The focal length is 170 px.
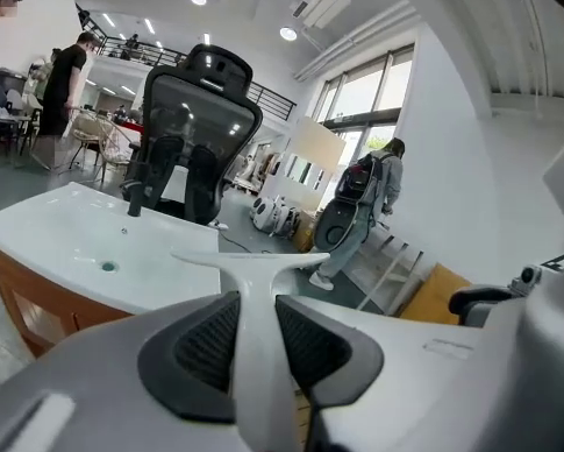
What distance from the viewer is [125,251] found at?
0.33 m

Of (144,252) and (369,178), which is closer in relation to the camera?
(144,252)

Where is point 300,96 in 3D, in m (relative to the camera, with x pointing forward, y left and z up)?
(5.525, -0.825, 4.733)

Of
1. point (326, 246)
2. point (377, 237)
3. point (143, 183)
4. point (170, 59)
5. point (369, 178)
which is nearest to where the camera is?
point (143, 183)

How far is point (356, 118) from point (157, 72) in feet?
13.41

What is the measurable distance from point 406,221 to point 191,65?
242.4 centimetres

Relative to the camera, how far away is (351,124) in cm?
350.8

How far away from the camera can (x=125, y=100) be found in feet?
11.82

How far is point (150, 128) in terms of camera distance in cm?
54.4

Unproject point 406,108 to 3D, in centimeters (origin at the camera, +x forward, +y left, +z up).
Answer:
(212.1, -197.1, 171.1)

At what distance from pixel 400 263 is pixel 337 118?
12.769 feet

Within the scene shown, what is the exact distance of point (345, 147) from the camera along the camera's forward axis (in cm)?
367.0

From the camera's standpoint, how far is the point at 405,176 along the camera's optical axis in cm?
205.9

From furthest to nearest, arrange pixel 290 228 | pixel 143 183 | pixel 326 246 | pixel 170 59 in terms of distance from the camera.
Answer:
pixel 170 59 > pixel 290 228 > pixel 326 246 > pixel 143 183

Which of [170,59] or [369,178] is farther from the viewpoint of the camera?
[170,59]

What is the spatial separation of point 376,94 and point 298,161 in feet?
7.84

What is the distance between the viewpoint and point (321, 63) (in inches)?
161.73

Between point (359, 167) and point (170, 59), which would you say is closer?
point (359, 167)

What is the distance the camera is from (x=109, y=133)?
1.10m

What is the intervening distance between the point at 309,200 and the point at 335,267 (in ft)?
6.26

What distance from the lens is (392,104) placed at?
8.776 feet

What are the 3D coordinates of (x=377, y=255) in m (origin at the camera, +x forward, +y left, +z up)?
(1.922, -1.084, -0.344)

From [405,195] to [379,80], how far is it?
3.04 m
